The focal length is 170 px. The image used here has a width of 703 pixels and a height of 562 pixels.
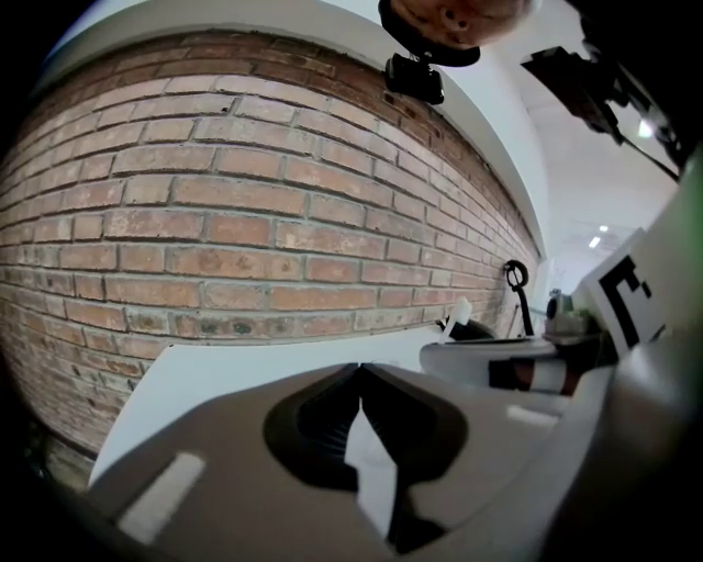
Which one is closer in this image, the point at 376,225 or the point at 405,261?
the point at 376,225

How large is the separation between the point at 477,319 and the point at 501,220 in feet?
1.773

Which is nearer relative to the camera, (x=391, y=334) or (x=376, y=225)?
(x=376, y=225)

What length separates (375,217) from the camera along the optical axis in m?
0.341

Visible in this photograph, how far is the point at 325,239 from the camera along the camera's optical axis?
303 millimetres

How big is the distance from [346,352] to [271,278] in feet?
0.667

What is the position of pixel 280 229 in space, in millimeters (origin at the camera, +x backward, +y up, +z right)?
(-264, 87, -125)

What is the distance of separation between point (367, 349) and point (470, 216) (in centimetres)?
58.3

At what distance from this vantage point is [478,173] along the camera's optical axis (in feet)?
1.666

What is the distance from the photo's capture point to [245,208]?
0.230 meters

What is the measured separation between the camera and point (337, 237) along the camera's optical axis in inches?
12.31

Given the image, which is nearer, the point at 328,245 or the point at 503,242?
the point at 328,245

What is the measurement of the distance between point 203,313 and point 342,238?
0.289 m

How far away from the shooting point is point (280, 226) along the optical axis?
26.2 cm

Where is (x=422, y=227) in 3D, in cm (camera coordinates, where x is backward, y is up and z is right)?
(-40.9, 14.0, 18.1)

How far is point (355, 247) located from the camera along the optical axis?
0.334 metres

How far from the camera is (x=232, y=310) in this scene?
24.9 centimetres

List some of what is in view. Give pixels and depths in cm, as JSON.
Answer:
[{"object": "brick wall", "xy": [275, 221], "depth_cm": 25.6}]
